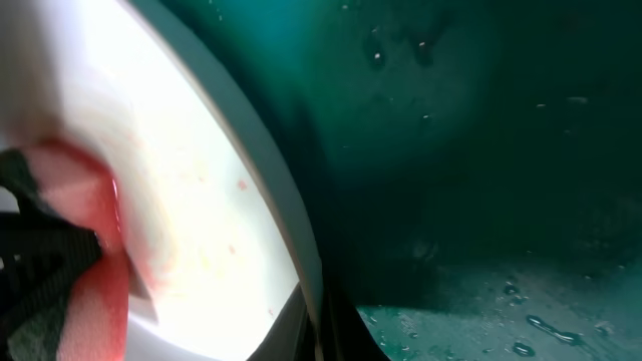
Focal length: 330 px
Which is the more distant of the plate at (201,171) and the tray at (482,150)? The plate.
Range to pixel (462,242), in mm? 73 millimetres.
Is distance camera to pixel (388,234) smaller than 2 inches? No.
